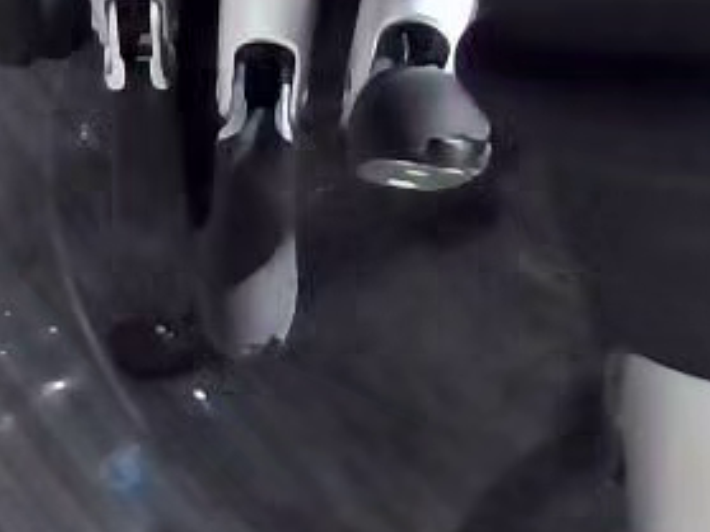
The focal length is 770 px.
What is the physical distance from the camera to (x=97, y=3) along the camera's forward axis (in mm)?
106

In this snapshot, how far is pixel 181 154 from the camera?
0.122 m

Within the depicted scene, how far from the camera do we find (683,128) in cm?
5.6

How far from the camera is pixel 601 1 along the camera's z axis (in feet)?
0.178

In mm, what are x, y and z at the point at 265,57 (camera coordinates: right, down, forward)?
(-13, -30, 107)

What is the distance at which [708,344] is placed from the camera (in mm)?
68

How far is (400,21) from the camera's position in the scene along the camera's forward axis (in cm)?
10.3

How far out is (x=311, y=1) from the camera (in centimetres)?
10.3

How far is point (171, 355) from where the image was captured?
215 millimetres

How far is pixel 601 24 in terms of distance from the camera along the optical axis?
0.056m

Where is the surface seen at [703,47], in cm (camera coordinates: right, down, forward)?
(2.3, -1.5, 5.3)

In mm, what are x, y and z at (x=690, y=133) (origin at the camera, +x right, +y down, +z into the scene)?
(23, -9, 56)
